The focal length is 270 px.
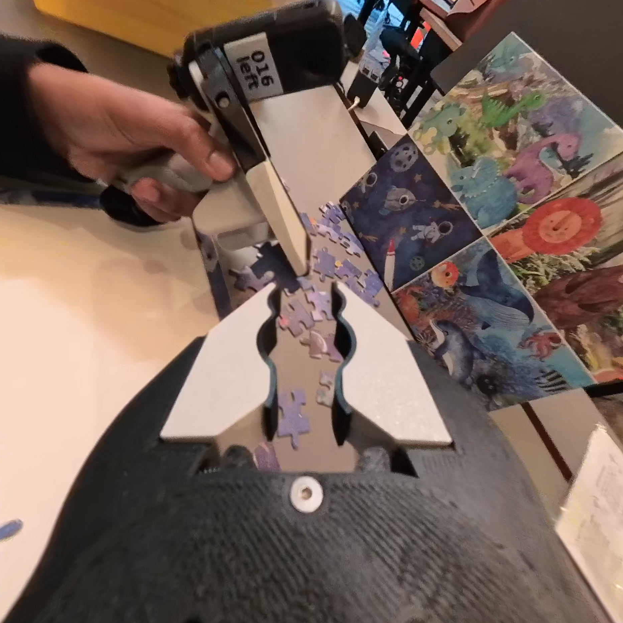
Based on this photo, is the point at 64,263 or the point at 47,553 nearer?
the point at 47,553

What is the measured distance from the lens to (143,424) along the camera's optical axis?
2.58 inches

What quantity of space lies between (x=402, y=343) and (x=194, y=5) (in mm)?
465

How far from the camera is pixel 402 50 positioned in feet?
7.130

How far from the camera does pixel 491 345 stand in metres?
0.265

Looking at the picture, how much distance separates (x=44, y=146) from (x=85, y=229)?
56 millimetres

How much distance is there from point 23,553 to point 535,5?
57.0 centimetres

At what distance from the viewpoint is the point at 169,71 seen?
0.196 m

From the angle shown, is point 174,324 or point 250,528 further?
point 174,324

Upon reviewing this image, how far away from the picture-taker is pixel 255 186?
0.149 m

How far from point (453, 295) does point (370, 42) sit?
353.6cm

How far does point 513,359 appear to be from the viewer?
25.5 cm

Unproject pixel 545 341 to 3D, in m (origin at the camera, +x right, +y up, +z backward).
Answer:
(0.206, -0.026, -0.240)

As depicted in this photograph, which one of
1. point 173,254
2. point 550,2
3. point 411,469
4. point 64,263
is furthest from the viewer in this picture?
point 550,2

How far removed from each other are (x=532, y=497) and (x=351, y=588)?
0.132 ft

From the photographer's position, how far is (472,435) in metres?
0.065

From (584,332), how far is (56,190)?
0.442 metres

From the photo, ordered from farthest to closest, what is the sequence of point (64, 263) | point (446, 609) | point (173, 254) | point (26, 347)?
point (173, 254) > point (64, 263) > point (26, 347) > point (446, 609)

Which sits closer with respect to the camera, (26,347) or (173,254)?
(26,347)

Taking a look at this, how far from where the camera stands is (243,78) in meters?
0.196

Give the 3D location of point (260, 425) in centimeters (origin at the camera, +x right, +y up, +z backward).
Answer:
(-1.3, -3.0, -7.1)

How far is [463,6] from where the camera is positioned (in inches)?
62.41

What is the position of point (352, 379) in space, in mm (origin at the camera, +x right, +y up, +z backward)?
(12, -19, -78)
